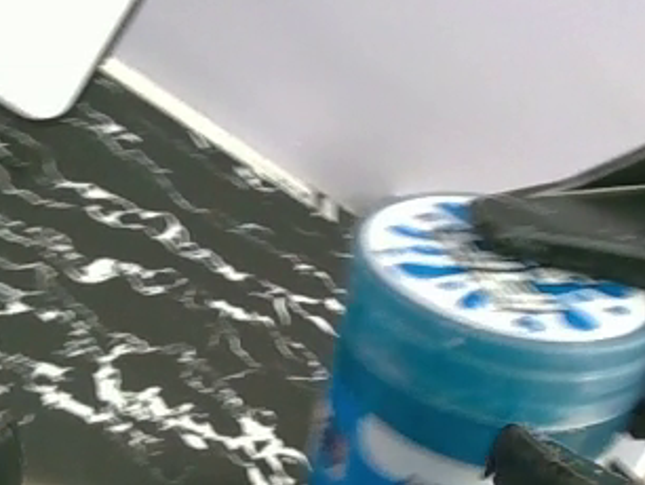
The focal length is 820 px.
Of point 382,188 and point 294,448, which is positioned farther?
point 382,188

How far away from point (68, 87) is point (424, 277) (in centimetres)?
42.2

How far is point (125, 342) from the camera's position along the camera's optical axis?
0.518 m

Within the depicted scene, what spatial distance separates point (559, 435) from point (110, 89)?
54.1 centimetres

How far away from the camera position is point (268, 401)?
0.580 m

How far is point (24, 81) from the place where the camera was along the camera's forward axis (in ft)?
1.688

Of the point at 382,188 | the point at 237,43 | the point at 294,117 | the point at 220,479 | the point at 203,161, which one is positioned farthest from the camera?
the point at 382,188

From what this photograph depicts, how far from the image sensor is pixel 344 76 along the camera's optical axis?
738mm

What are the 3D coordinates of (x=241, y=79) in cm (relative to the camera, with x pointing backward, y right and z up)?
(-73.5, -7.2, 14.2)

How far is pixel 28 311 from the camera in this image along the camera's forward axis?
0.480 meters

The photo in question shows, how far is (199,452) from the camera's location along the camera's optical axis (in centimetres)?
51.4

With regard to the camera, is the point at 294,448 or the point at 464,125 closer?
the point at 294,448

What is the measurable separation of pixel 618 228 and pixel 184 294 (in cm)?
43.4

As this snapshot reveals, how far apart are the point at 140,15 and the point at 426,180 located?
1.033 ft

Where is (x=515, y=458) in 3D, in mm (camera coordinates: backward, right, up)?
(-139, 33, -37)

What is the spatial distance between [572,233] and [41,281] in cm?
39.8

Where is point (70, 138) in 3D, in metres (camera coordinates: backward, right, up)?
(-0.574, -0.177, 0.073)

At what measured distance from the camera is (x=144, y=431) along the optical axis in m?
0.494

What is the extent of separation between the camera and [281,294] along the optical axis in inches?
25.54

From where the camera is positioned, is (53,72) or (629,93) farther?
(629,93)

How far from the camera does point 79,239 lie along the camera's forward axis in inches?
21.05

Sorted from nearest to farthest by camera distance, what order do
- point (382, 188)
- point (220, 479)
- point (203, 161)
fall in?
point (220, 479) < point (203, 161) < point (382, 188)

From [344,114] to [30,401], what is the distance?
420 millimetres
